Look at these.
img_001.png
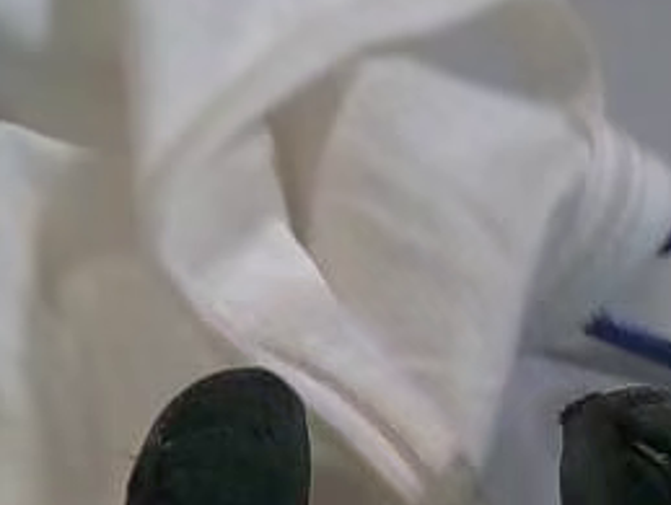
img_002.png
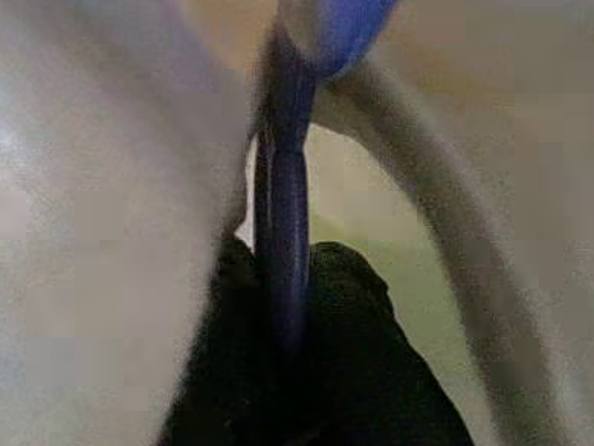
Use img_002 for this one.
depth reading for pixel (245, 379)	6.2 cm.
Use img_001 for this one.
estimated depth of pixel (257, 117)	15.0 cm.
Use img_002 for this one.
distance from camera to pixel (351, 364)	6.6 cm.
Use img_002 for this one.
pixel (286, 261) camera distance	7.1 cm.
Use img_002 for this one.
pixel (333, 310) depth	7.0 cm.
